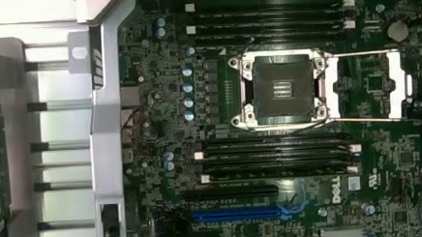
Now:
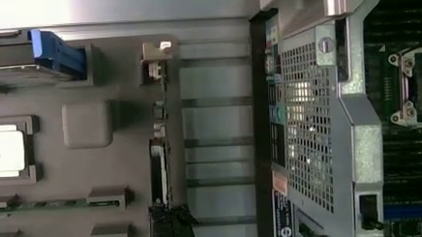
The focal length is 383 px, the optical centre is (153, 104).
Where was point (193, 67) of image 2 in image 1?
[41, 70]
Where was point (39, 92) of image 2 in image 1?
out of view
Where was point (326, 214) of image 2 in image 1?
hidden
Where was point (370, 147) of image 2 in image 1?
[109, 155]
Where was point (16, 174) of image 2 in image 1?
out of view
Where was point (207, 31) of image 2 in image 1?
[53, 34]
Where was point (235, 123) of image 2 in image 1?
[83, 126]
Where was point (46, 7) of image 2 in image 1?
out of view
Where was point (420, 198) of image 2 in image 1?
[260, 201]
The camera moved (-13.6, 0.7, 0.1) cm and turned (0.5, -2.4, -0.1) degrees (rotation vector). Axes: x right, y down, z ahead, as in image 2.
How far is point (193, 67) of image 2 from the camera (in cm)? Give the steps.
Same point in image 1: (41, 70)
Lens distortion: small
Corrected for the turn = (41, 70) rotated by (-0.5, 2.4, 0.1) degrees = (58, 74)
Parallax in x = 58 - 193 = -135 px
Pixels from centre = 58 - 153 = -95 px
Depth = (focal length × move right - pixels from centre × move ahead) / parallax = (383 × (-13.6) - (-95) × 0.1) / (-135) = (-5208.8 - (-9.5)) / (-135) = -5199.3 / (-135) = 38.5 cm
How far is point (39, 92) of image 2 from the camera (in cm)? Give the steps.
Same point in image 1: out of view, so can't triangulate
Estimated depth ≈ 37.3 cm
